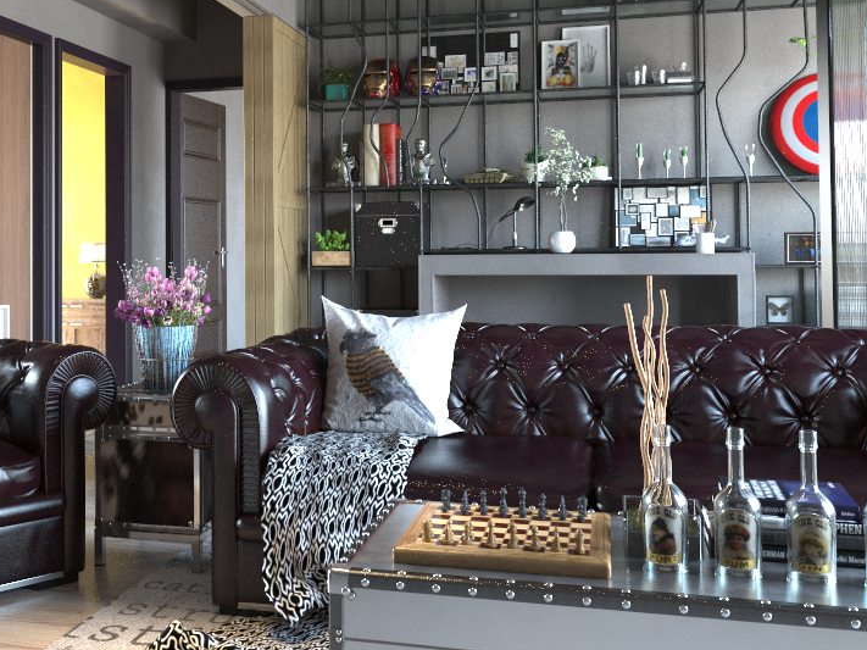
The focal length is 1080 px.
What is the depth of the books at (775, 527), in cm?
231.9
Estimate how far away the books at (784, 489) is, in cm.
233.2
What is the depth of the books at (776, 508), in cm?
233.1
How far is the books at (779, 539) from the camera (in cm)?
232.9
